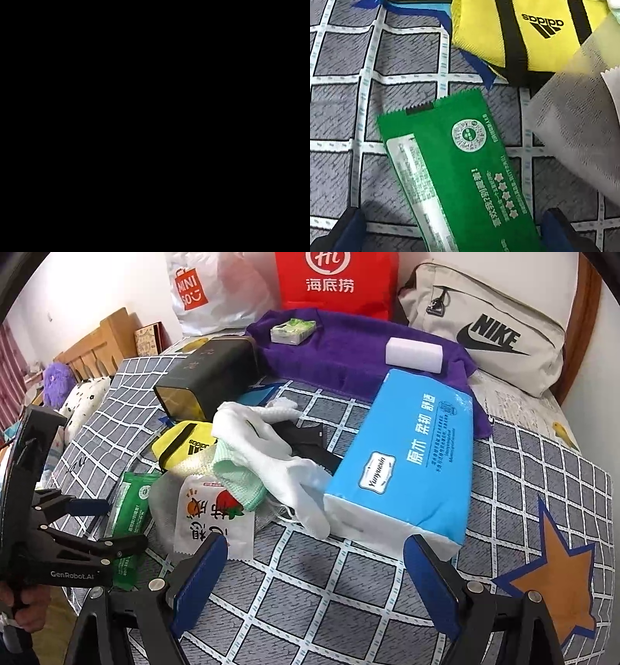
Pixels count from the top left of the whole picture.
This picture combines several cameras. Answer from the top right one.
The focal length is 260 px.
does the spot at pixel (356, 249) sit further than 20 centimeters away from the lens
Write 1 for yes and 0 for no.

0

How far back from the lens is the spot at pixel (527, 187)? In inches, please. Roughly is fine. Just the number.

5

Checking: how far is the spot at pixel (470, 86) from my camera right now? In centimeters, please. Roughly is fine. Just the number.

14

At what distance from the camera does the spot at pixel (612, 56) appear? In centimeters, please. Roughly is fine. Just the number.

12

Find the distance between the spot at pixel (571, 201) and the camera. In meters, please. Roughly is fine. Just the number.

0.12

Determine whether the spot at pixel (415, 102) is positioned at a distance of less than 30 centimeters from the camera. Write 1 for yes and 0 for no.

1

